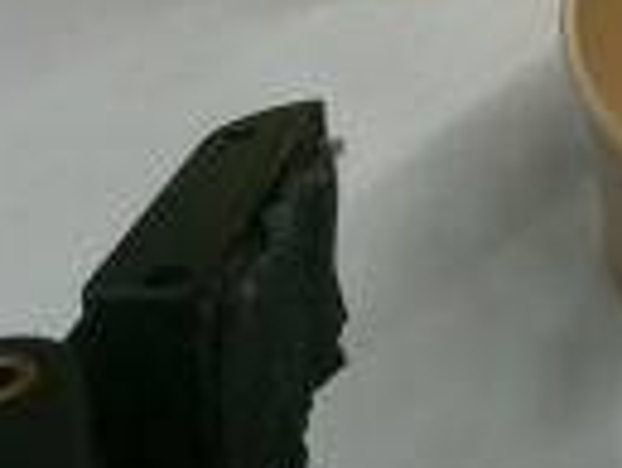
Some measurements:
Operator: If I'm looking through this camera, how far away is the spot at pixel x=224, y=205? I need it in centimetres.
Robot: About 8.7 cm.
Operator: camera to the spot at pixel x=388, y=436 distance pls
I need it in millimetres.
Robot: Depth: 223 mm.
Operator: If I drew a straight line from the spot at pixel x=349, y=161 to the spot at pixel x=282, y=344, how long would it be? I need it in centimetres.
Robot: Approximately 16.9 cm.
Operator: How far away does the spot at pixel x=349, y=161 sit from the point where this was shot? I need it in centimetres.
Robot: Approximately 25.4 cm.
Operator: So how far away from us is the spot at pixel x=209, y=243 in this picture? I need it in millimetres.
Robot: The depth is 81 mm.
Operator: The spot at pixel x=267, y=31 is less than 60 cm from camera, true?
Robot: yes
